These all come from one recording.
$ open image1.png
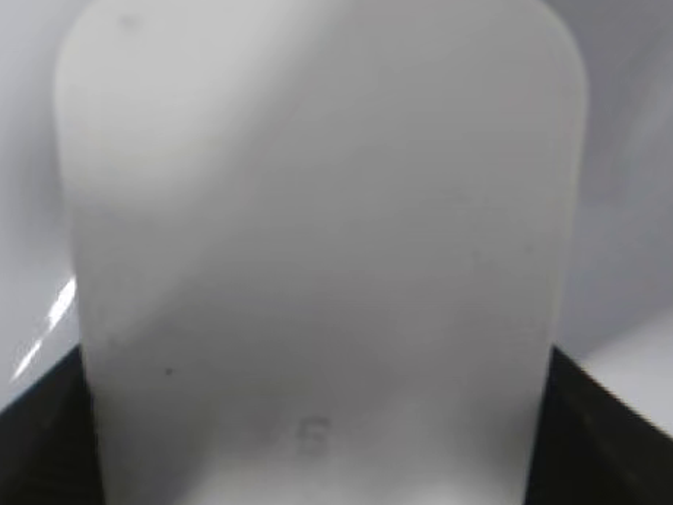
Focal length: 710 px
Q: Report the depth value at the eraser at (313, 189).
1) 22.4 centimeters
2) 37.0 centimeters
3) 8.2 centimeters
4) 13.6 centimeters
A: 3) 8.2 centimeters
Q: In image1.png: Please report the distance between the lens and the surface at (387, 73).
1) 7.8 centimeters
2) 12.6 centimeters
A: 1) 7.8 centimeters
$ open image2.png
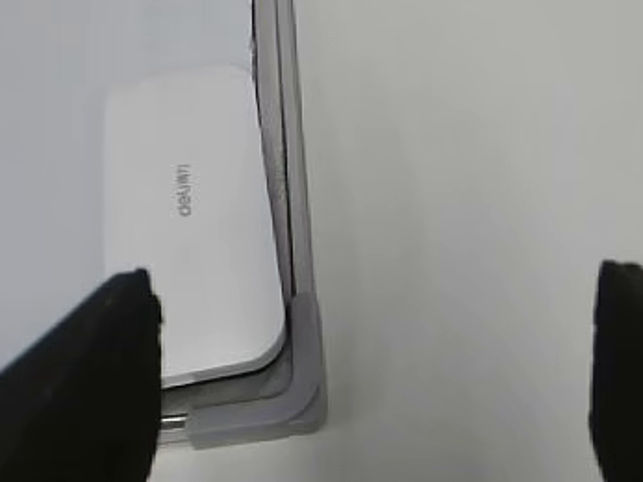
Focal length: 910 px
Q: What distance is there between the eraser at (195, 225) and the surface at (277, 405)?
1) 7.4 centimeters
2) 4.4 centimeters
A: 1) 7.4 centimeters
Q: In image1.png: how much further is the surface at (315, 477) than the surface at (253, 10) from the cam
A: 2.0 centimeters
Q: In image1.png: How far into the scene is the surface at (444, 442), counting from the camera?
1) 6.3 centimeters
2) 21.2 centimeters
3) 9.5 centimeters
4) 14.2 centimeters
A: 3) 9.5 centimeters
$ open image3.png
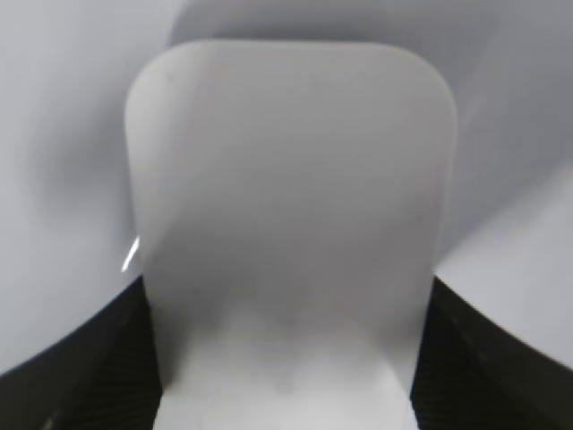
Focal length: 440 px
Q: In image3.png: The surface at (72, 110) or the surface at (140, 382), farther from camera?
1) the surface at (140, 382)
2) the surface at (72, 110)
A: 2) the surface at (72, 110)
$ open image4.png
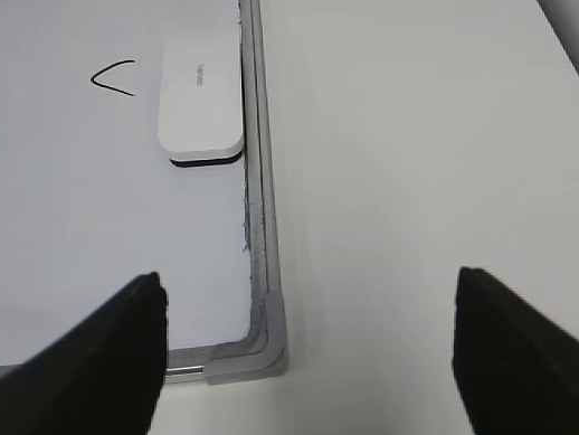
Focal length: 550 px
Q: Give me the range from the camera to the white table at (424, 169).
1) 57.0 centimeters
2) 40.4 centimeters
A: 2) 40.4 centimeters
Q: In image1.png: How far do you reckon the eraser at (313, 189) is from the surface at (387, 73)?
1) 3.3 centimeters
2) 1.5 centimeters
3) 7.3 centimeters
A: 2) 1.5 centimeters
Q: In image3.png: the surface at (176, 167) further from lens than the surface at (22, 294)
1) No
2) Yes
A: 1) No
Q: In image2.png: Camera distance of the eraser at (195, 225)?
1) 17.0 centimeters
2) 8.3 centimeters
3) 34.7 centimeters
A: 3) 34.7 centimeters
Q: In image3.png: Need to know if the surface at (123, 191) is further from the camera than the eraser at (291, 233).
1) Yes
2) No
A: 1) Yes
